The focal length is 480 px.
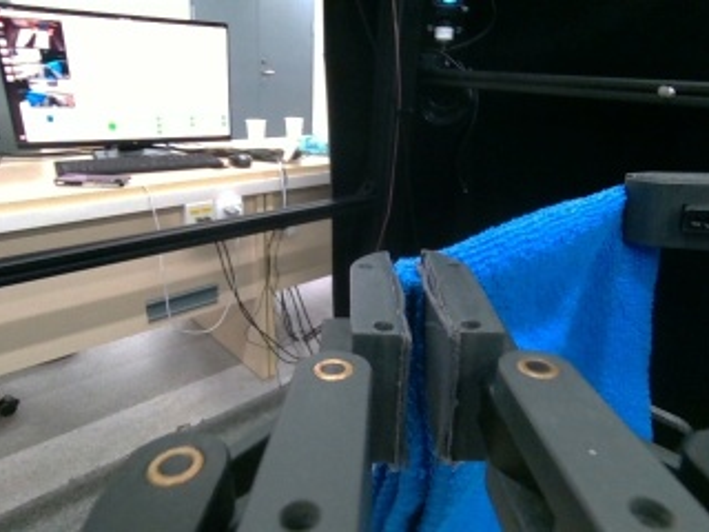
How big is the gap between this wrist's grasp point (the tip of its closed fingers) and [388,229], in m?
1.202

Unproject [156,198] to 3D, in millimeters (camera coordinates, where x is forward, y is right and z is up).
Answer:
(1213, -501, 171)

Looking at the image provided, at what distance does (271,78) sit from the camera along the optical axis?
4338mm

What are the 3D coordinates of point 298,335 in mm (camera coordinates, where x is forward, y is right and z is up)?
(1786, -209, -258)

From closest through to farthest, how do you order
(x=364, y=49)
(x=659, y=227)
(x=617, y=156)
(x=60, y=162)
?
(x=659, y=227) → (x=617, y=156) → (x=364, y=49) → (x=60, y=162)

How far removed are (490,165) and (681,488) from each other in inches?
49.84

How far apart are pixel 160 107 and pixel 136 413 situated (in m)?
0.957

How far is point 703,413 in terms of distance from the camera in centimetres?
101.7

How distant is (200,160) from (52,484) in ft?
3.159

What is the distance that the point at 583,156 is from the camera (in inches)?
41.27

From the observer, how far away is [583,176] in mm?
1062

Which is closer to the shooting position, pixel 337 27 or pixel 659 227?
pixel 659 227

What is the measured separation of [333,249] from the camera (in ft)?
4.398

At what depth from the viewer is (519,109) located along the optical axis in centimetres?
113.3

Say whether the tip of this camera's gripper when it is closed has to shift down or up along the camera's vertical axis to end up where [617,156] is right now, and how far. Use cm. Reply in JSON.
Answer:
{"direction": "up", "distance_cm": 23.6}

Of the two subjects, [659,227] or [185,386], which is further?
[185,386]

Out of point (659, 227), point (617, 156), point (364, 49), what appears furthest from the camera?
point (364, 49)

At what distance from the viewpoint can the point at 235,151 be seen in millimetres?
1574

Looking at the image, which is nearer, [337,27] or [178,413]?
[337,27]

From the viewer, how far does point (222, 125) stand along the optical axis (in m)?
1.607

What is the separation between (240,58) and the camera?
409.8 centimetres

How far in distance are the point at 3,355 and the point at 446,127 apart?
122.7 cm

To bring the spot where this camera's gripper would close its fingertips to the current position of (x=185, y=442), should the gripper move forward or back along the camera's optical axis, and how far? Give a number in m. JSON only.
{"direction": "back", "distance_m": 0.055}

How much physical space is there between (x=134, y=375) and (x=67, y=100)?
0.911m

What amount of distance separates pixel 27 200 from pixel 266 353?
0.855 meters

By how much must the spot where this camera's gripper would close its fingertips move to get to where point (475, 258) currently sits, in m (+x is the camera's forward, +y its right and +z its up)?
(0.012, 0.022, 0.010)

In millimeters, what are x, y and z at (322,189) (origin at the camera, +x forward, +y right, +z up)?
(1572, -105, 250)
